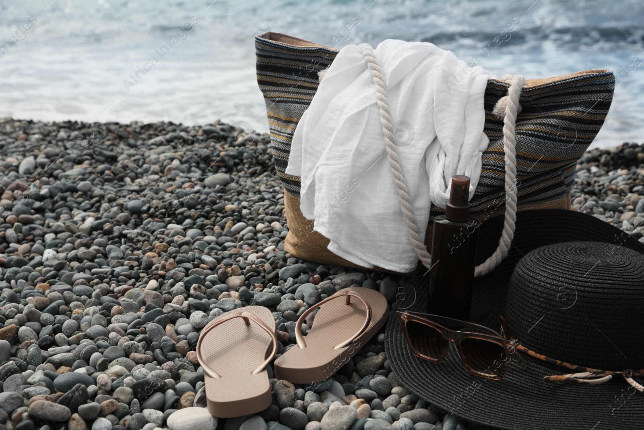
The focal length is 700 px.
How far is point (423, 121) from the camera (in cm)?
90.3
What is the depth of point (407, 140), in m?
0.91
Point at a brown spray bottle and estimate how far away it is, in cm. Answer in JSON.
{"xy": [454, 254], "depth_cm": 80.9}
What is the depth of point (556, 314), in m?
0.73
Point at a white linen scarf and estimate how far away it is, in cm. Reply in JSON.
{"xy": [361, 153], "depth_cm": 91.0}
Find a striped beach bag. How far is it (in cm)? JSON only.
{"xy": [536, 135], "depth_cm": 87.3}
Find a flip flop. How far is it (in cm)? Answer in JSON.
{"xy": [332, 335], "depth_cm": 88.2}
